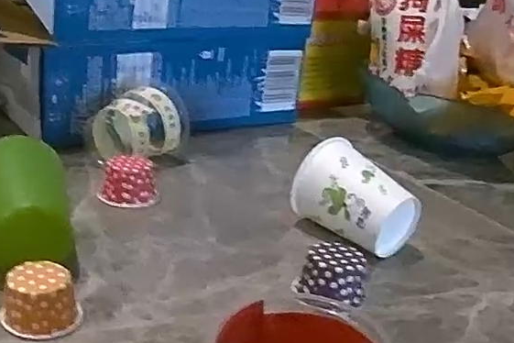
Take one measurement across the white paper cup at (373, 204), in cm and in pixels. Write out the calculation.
True size ≈ 9.6 cm
Opposite edges: (300, 166), (416, 226)
Size in the image = sqrt((416 - 300)^2 + (226 - 166)^2) = 131 px
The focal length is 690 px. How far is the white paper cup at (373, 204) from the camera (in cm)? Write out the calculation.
Distance = focal length * true size / size in the image = 690 * 9.6 / 131 = 50.6 cm
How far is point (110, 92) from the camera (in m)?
0.631
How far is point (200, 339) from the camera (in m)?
0.388
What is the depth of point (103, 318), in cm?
39.9
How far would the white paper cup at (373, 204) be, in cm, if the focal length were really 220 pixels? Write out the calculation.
Distance = focal length * true size / size in the image = 220 * 9.6 / 131 = 16.1 cm
